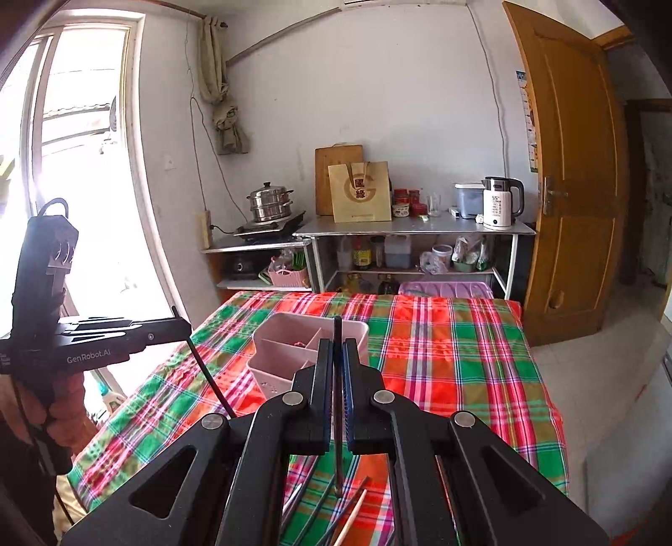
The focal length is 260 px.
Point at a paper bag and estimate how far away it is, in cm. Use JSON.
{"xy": [360, 186], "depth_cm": 127.9}
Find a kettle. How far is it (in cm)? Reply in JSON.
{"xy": [498, 215], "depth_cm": 96.7}
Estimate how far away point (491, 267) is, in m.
1.358
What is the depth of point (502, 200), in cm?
93.0
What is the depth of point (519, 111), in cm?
100.7
